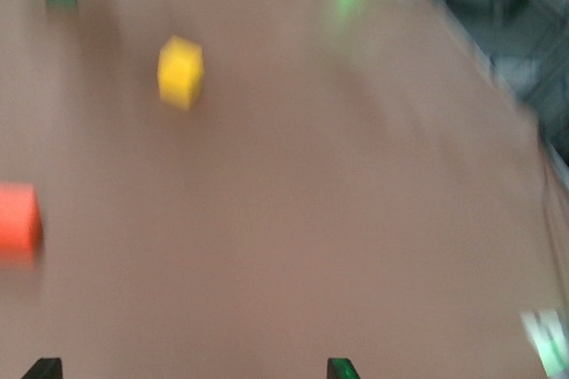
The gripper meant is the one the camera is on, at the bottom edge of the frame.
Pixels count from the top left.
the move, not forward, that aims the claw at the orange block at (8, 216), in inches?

left: 8.2 inches and up: 0.7 inches

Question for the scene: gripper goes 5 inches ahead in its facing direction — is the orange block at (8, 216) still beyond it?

yes

